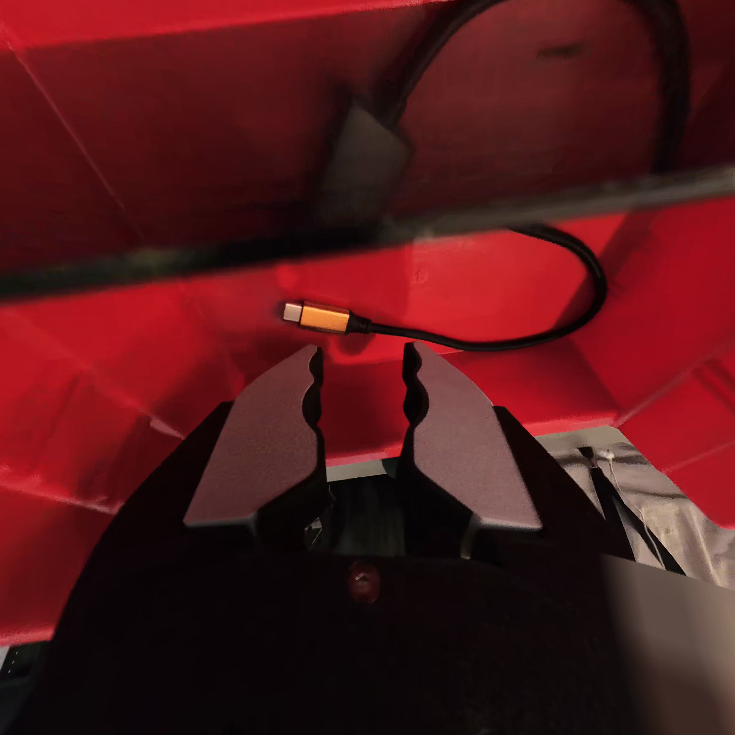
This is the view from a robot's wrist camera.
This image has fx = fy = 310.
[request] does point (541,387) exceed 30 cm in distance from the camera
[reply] No
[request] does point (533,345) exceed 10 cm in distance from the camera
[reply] Yes
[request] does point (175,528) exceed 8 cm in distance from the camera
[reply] No
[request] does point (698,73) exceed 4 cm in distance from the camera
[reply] Yes
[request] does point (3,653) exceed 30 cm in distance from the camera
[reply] Yes
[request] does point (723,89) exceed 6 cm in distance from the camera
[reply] Yes
